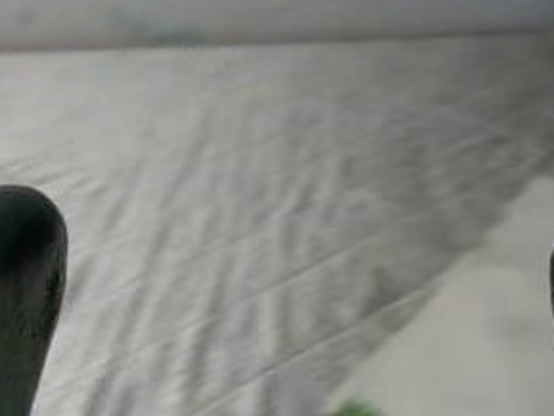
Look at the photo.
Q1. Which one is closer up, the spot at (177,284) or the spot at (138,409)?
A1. The spot at (138,409)

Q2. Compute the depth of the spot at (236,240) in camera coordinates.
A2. 84.1 centimeters

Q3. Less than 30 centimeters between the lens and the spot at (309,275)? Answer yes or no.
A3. No

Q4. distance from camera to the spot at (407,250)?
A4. 81.4 centimeters

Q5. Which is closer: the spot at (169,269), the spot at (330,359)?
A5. The spot at (330,359)

